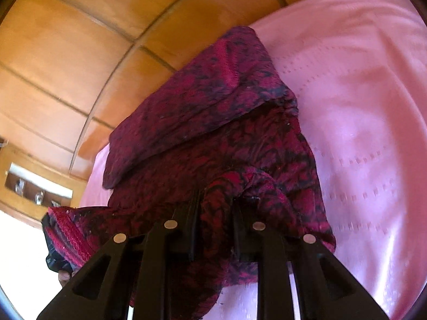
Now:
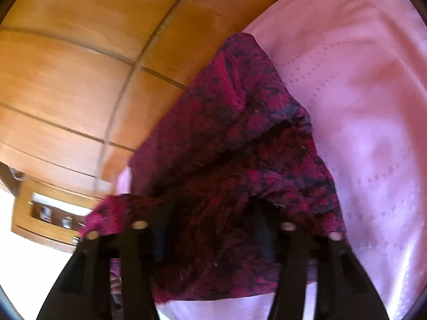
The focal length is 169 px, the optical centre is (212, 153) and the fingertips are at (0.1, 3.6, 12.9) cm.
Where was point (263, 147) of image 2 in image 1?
[250, 122]
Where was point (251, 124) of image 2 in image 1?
[242, 98]
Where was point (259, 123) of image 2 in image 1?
[250, 98]
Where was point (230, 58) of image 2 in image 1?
[230, 44]
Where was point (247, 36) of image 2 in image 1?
[250, 29]
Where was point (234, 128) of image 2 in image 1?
[225, 102]
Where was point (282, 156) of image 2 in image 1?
[267, 131]
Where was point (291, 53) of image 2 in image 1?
[287, 50]
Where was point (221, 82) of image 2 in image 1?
[219, 61]
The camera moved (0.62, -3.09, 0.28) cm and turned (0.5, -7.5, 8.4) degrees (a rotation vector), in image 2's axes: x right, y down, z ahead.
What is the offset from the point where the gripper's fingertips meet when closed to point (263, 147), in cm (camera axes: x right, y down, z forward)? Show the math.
Match in image 1: (250, 122)
Lens distortion: small
With the camera's turn undone = (250, 122) rotated by (-0.5, 7.5, -8.4) degrees = (269, 115)
Parallax in y = 115 − 147 = -32 px
Pixels from centre = 115 − 153 = -38 px
Depth = (focal length × move down − pixels from centre × move ahead) / parallax = (169 × (-3.09) − (-38) × 0.28) / (-32) = (-522.21 − (-10.64)) / (-32) = -511.57 / (-32) = 16.0 cm
Right of the camera ≈ 5.1 cm
Down from the camera ≈ -0.6 cm
Offset = (right, down, depth) − fingertips = (5.1, -0.6, 16.0) − (0.1, 3.6, 12.9) = (5.0, -4.2, 3.1) cm
If I closed now, would that point be between the fingertips? no
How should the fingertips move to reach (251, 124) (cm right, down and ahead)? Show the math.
Match in image 1: (242, 98)
Lens distortion: too large to triangulate
Depth by eye ≈ 16.7 cm
Right of the camera ≈ 4.0 cm
Down from the camera ≈ -3.0 cm
Offset = (right, down, depth) − fingertips = (4.0, -3.0, 16.7) − (0.1, 3.6, 12.9) = (3.9, -6.6, 3.8) cm
If I closed now, would that point be between the fingertips? no
